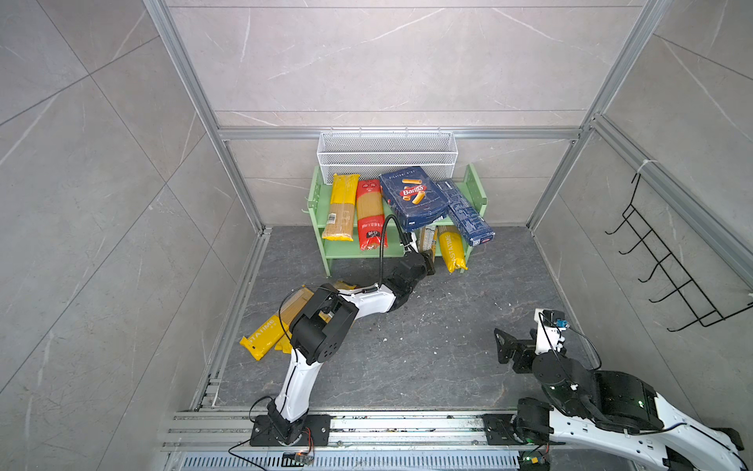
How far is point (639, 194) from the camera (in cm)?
76.1
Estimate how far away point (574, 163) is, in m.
1.002
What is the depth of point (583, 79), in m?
0.832
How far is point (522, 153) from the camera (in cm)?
100.9
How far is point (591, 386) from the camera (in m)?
0.477
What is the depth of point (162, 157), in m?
0.736
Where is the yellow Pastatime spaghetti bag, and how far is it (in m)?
(451, 245), 0.942 m
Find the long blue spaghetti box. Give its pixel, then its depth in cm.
(476, 232), 78.2 cm
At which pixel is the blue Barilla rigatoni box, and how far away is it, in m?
(419, 200), 0.834 m
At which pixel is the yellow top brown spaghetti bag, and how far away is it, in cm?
(341, 218), 82.6 cm
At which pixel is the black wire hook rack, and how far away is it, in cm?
(685, 286), 63.8 cm
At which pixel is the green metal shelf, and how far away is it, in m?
(477, 196), 0.823 m
